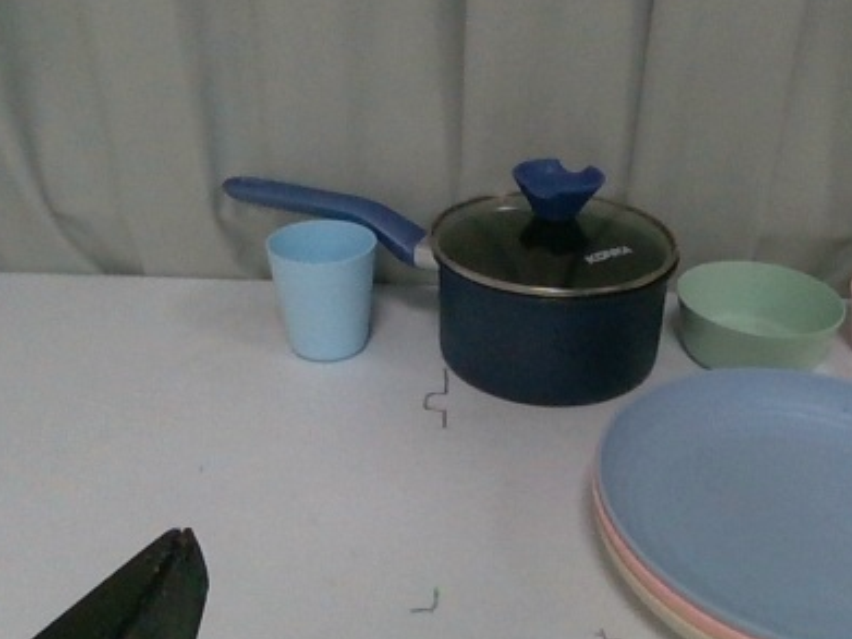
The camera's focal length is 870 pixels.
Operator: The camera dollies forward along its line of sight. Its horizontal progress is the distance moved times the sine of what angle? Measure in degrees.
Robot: 62
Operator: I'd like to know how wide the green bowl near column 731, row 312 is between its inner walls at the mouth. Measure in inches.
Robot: 4
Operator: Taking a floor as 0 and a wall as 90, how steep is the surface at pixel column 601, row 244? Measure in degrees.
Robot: 3
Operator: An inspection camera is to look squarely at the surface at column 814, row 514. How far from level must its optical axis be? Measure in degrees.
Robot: 87
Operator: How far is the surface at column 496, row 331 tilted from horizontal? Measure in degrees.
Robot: 83
